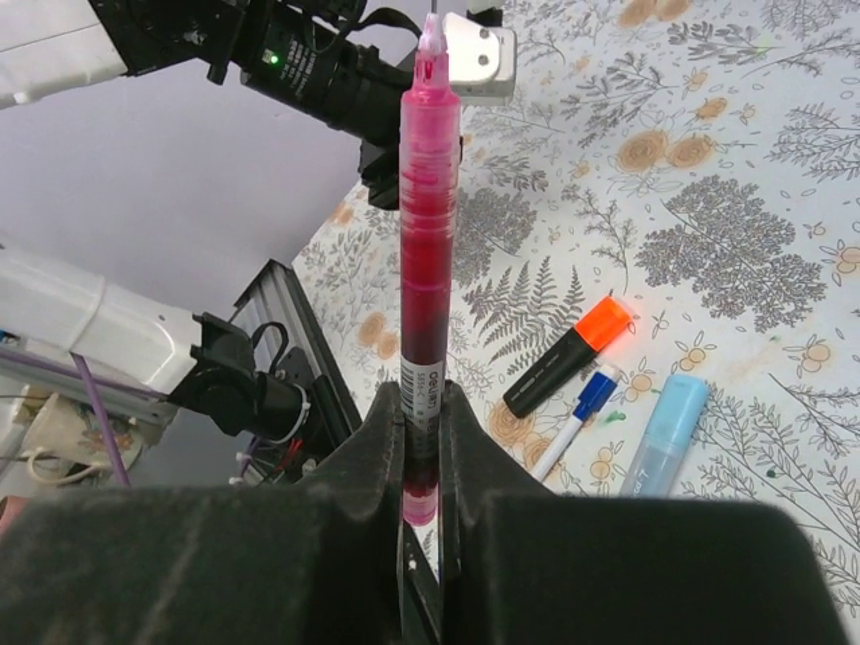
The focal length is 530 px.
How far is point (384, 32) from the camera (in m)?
0.679
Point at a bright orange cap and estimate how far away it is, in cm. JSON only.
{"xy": [608, 319], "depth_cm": 35.4}
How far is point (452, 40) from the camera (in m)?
0.319
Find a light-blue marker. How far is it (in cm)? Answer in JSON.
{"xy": [681, 402], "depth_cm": 29.4}
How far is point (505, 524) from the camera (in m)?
0.034
